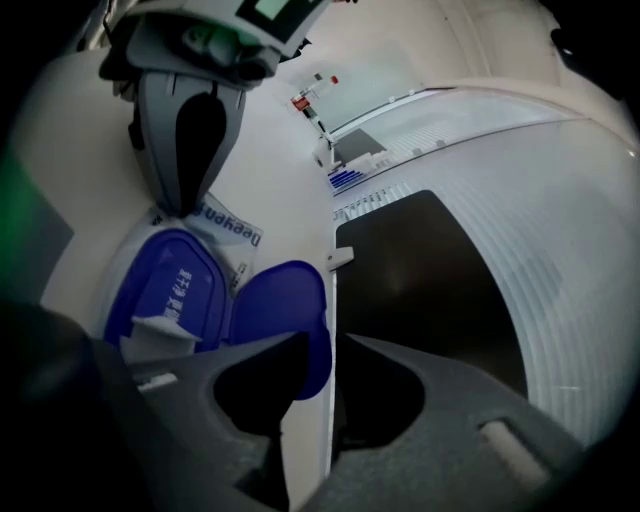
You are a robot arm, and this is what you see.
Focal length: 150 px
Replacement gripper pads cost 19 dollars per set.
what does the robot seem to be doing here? It looks like two grippers are working on a pack with a flip-top, maybe to pull out a wipe.
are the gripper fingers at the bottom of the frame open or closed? They're slightly open, with a narrow gap between the tips.
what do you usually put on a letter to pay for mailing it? a postage stamp
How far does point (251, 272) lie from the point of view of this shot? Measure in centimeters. 13.3 cm.
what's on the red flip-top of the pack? The flip-top is blue, not red, and it has white writing on it.
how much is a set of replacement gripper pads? 19 dollars
